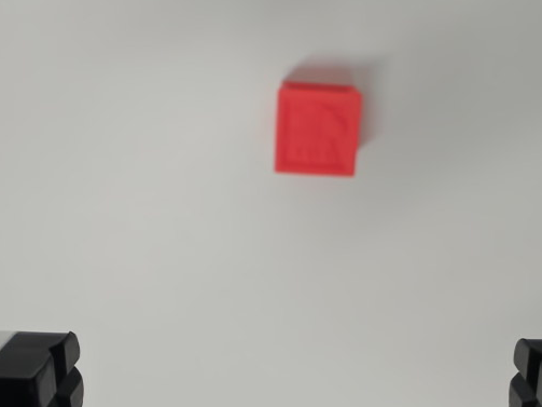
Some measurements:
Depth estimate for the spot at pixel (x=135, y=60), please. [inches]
15.7 inches
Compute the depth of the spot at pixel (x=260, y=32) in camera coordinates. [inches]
15.2 inches
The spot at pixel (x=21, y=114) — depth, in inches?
16.5 inches
